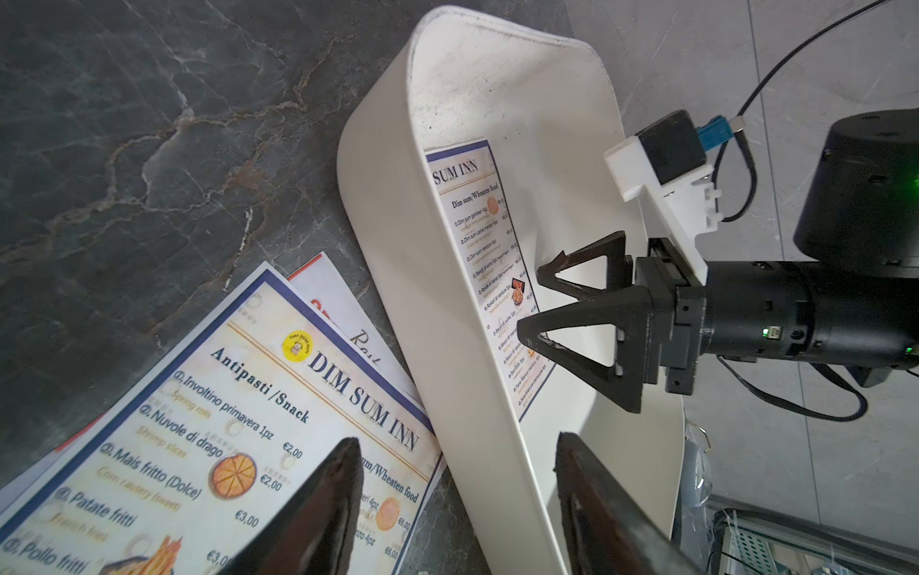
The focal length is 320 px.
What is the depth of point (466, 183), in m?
0.24
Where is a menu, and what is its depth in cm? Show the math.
Location: (464, 170)
Edges: (455, 146), (538, 390)
Span in pixels = √((538 - 455)² + (390 - 146)²) = 258 px
True span ≈ 20.0 cm
Depth = focal length · true span / span in pixels = 320 · 20.0 / 258 = 24.8 cm
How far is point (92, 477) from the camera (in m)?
0.10
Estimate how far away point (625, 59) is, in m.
0.47
